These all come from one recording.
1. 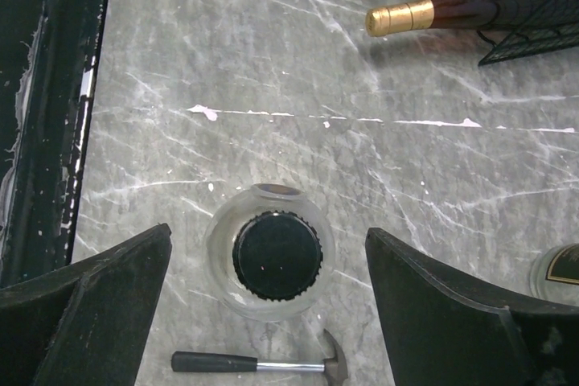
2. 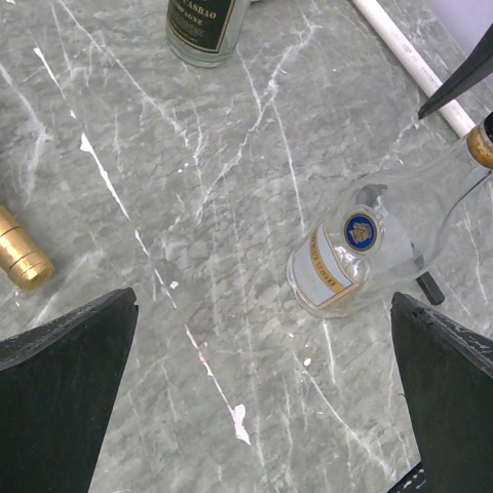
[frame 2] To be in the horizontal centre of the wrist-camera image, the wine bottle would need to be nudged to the left.
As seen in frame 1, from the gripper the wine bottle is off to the right.
